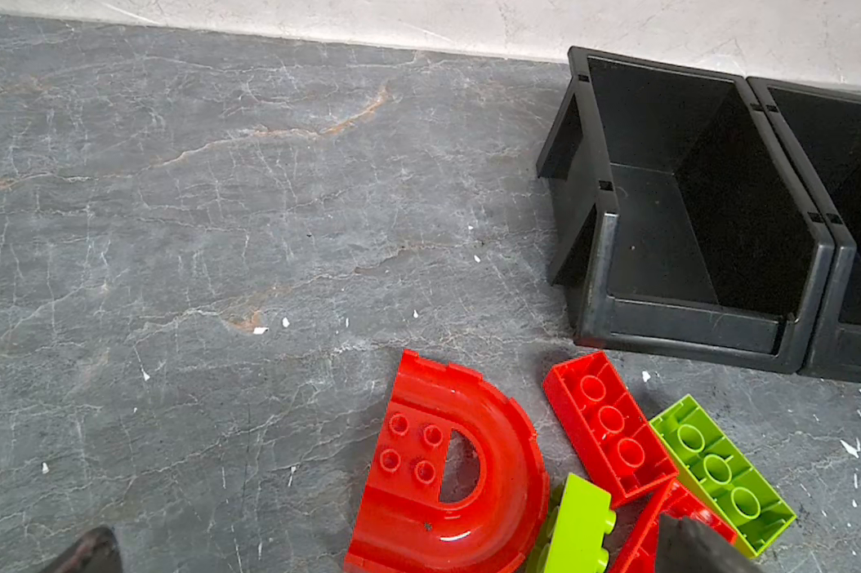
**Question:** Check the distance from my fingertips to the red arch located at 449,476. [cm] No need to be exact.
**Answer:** 17 cm

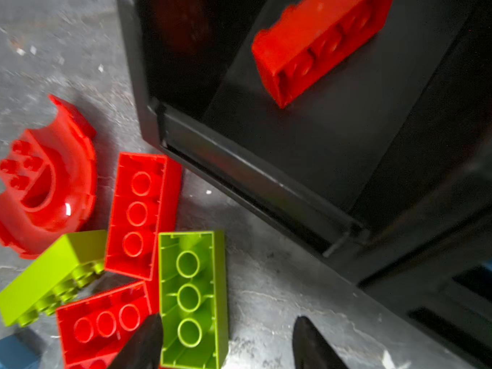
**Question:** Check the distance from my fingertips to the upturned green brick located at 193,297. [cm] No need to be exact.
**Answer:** 4 cm

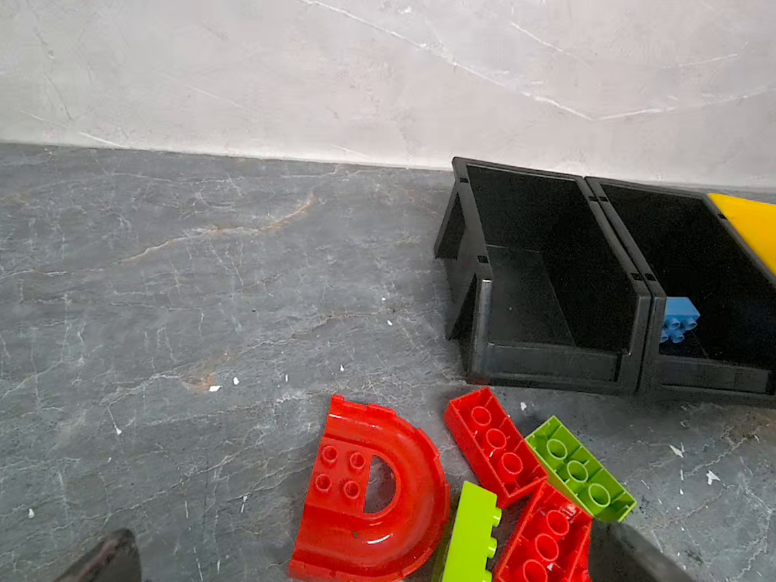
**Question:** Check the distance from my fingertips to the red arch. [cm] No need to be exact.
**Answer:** 19 cm

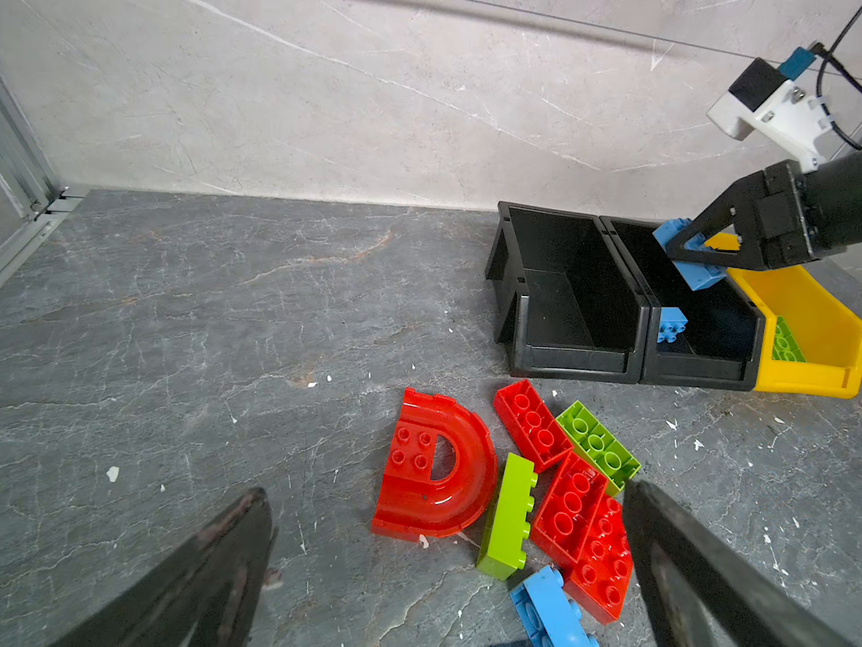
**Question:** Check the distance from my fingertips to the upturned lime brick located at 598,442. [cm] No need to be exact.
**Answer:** 23 cm

